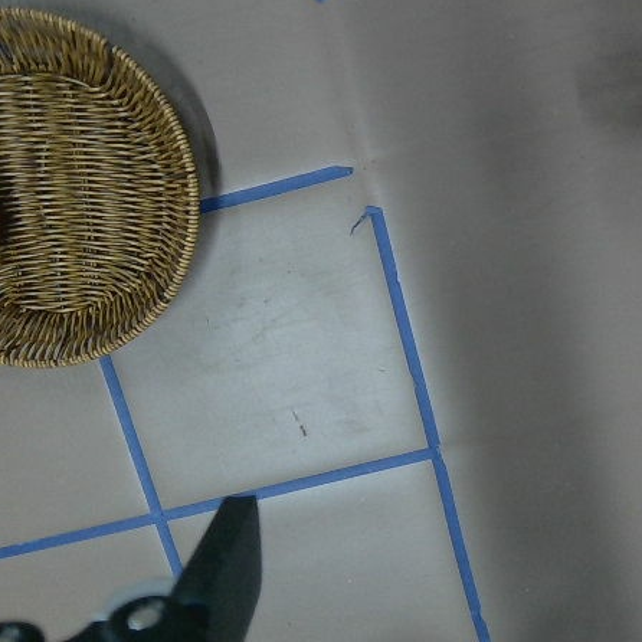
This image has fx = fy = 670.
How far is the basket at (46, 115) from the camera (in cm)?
46.6
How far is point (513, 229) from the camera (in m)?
0.506
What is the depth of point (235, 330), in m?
0.520
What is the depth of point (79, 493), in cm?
54.4
